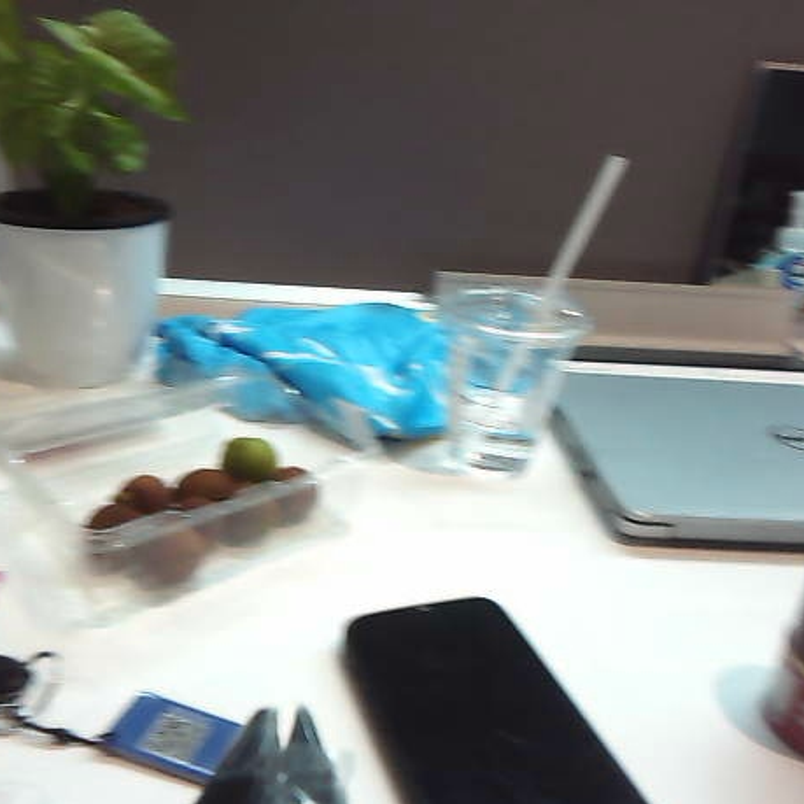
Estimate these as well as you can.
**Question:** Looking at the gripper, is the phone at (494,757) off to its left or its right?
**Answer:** Right, judging by the image.

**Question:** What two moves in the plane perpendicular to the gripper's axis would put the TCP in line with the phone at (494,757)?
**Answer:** Go 5.8 cm right and 17.6 cm down.

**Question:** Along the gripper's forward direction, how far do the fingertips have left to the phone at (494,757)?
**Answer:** I'd say 13.7 cm.

